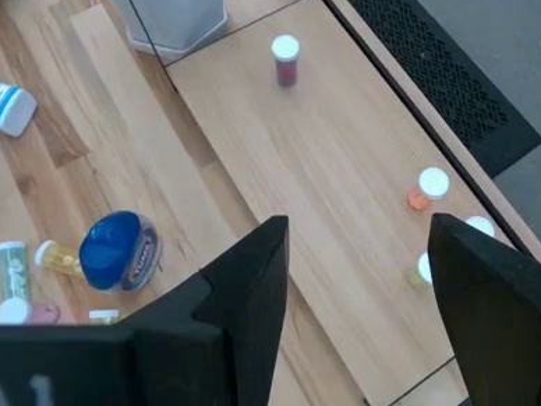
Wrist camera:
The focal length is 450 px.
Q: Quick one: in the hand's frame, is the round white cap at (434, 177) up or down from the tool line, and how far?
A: 3.8 inches down
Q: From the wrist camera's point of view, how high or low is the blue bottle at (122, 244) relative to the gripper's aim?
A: 5.9 inches down
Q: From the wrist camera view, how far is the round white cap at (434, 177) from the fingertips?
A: roughly 11.6 inches
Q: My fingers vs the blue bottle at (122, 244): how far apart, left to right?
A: 7.0 inches to the left
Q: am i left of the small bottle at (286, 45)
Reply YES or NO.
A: NO
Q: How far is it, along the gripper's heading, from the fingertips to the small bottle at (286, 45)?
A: roughly 13.8 inches
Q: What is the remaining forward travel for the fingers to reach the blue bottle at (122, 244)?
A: roughly 9.4 inches
